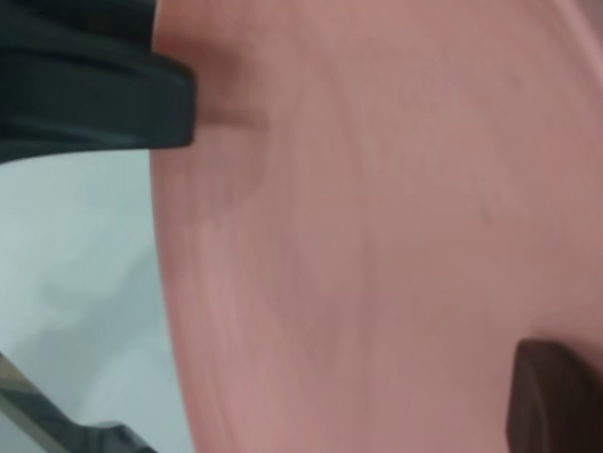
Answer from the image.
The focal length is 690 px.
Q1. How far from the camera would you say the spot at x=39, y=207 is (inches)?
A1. The camera is 25.6 inches from the spot at x=39, y=207.

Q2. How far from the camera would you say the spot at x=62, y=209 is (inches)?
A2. The camera is 24.7 inches from the spot at x=62, y=209.

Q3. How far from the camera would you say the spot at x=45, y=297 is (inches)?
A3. The camera is 23.5 inches from the spot at x=45, y=297.

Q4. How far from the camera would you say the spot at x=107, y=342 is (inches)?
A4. The camera is 20.9 inches from the spot at x=107, y=342.

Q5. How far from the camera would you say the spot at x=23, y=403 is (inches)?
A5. The camera is 53.6 inches from the spot at x=23, y=403.

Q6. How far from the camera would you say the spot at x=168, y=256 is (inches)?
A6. The camera is 11.1 inches from the spot at x=168, y=256.

